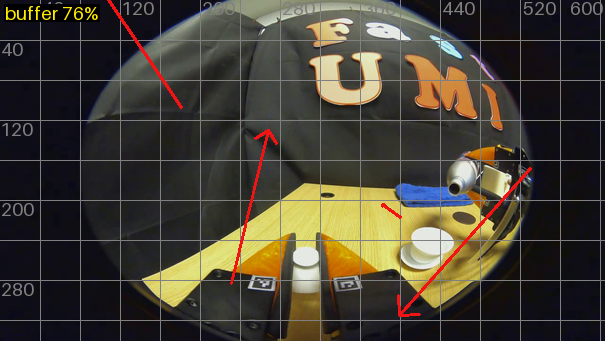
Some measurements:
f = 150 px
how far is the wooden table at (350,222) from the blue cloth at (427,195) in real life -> Straight-line distance, the blue cloth at (427,195) to the wooden table at (350,222): 0.355m.
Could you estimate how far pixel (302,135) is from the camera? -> Relative to the camera, pixel (302,135) sits at a depth of 0.655m.
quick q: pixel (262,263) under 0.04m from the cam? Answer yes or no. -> no
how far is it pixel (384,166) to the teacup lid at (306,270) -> A straight line from pixel (384,166) to the teacup lid at (306,270) would be 0.614m long.
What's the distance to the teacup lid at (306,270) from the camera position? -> The estimated depth of the teacup lid at (306,270) from the camera is 0.087m.
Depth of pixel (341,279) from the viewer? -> The distance between the lens and pixel (341,279) is 0.063m.
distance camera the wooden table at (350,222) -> The wooden table at (350,222) is at a depth of 0.370m.
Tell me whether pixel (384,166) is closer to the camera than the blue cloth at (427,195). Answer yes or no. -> no
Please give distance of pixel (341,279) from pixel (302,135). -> The direct distance between pixel (341,279) and pixel (302,135) works out to 0.647m.
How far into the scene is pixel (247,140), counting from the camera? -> The depth at pixel (247,140) is 0.671m.
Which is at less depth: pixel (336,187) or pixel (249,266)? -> Of pixel (249,266) and pixel (336,187), the one nearer the lens is pixel (249,266).
